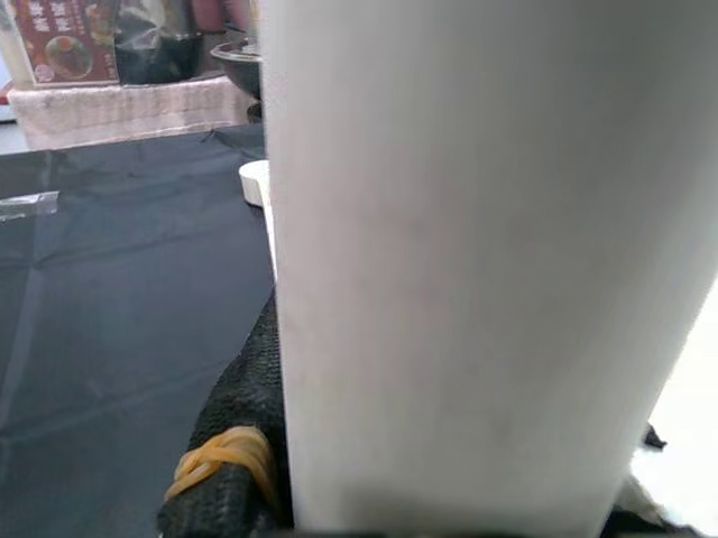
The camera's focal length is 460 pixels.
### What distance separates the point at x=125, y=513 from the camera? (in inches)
8.5 in

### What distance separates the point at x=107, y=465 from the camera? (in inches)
9.3 in

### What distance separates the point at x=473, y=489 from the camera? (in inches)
2.4 in

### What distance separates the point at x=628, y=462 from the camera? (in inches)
2.7 in

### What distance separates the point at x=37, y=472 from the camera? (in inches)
9.2 in

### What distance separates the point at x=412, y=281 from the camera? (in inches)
2.0 in

